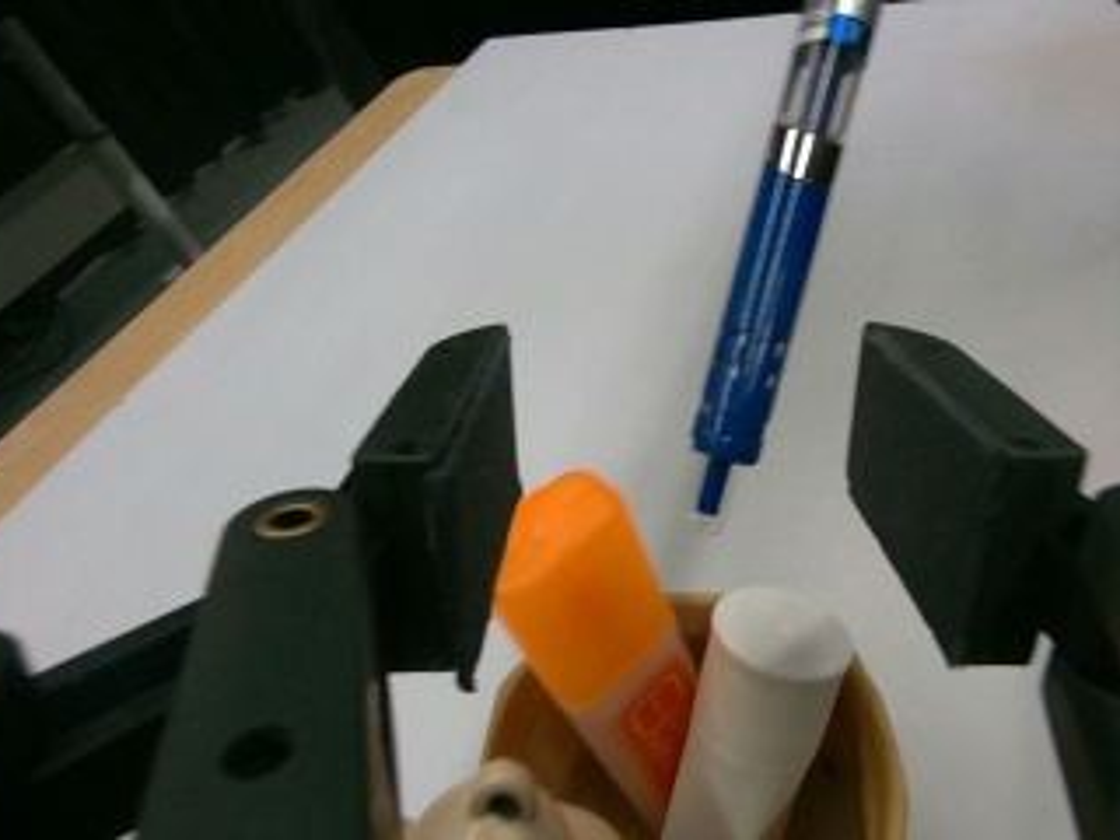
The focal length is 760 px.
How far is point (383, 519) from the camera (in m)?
0.078
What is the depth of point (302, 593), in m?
0.064
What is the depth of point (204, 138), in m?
2.151
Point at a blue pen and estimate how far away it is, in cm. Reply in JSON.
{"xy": [768, 288], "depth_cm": 11.3}
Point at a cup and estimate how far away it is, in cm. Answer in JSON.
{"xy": [873, 775], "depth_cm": 13.6}
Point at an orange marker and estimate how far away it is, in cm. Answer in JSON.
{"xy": [593, 621], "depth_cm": 12.3}
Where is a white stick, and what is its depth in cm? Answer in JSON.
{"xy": [764, 712], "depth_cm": 12.7}
